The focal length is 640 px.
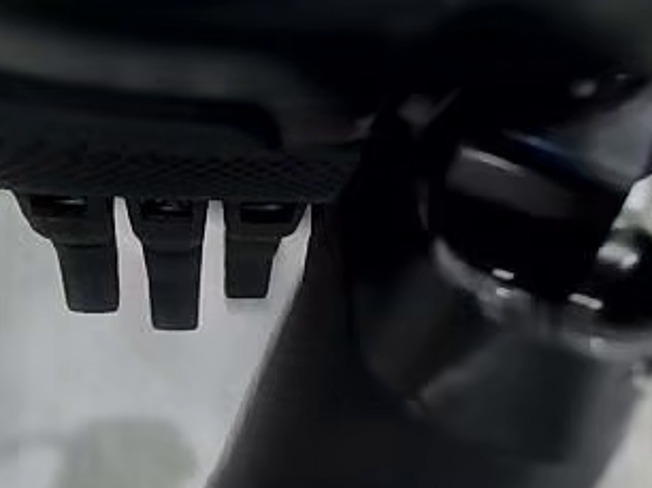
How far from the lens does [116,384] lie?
0.601 meters

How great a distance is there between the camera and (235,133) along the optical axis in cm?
6.9

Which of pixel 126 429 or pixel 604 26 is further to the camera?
pixel 126 429

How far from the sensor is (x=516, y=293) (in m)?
0.072

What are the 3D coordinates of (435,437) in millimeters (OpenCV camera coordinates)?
(13, 23, 76)

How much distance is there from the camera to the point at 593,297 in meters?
0.072

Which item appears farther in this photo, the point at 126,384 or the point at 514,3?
the point at 126,384

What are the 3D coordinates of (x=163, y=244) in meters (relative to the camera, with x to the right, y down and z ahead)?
(-0.032, 0.000, 0.125)

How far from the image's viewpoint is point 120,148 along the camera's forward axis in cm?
7.2

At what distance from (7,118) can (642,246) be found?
6.7 centimetres

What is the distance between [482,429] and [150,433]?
0.572m

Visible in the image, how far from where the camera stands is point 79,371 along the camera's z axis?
0.596 metres

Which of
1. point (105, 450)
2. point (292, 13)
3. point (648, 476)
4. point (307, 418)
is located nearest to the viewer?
point (292, 13)

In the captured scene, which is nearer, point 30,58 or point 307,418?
point 30,58

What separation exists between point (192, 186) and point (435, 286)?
33 millimetres

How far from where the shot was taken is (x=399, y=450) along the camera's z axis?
7.9 cm

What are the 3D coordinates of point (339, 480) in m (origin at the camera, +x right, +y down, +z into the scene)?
(0.002, 0.031, 0.084)

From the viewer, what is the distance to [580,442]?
0.073 m

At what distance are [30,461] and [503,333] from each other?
587mm

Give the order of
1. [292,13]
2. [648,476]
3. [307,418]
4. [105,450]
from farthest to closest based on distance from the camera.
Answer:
[648,476], [105,450], [307,418], [292,13]

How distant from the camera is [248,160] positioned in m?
0.075

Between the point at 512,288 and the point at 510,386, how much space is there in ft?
0.035
